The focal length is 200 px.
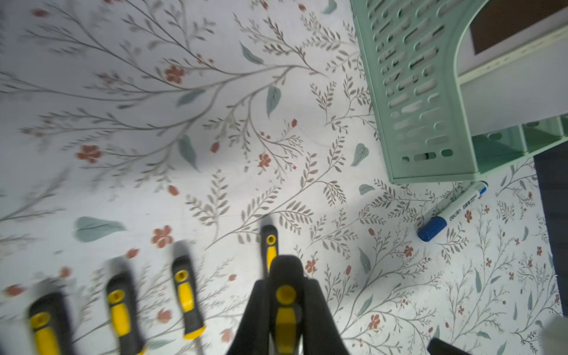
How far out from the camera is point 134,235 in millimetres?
158

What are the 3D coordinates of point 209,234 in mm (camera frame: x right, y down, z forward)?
(-65, 47, 176)

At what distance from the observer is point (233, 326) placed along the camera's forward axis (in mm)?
177

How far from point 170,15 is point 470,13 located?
242mm

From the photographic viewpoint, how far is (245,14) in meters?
0.199

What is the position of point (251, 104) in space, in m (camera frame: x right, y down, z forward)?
(-0.031, -0.067, 0.196)

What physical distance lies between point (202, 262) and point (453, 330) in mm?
333

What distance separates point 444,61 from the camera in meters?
0.169

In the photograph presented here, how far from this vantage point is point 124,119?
16.1 centimetres

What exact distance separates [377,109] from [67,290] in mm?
325

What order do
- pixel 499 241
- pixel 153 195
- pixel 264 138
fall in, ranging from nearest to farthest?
pixel 153 195
pixel 264 138
pixel 499 241

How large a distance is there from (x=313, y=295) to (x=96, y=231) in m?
0.173

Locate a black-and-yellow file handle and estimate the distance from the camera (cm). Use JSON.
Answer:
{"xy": [284, 323], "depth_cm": 6.5}

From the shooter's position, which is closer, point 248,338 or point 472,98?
point 248,338

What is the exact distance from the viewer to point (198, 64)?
182 millimetres

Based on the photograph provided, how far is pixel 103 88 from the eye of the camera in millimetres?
158

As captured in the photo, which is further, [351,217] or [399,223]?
[399,223]

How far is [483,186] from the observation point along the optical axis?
284 mm
